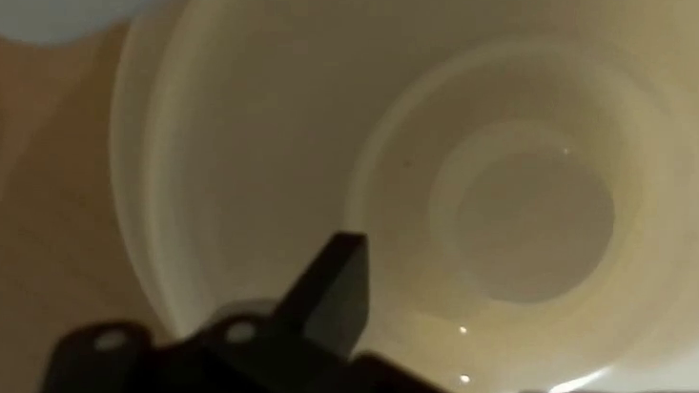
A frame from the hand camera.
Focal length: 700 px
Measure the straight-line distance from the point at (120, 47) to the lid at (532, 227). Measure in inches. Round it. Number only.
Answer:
5
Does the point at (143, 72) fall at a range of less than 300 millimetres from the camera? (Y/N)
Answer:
Y.
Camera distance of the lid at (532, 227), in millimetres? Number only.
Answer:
209
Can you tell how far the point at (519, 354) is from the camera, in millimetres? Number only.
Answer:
214
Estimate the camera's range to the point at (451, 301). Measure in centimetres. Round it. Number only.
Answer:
21
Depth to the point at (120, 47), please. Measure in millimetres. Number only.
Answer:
190
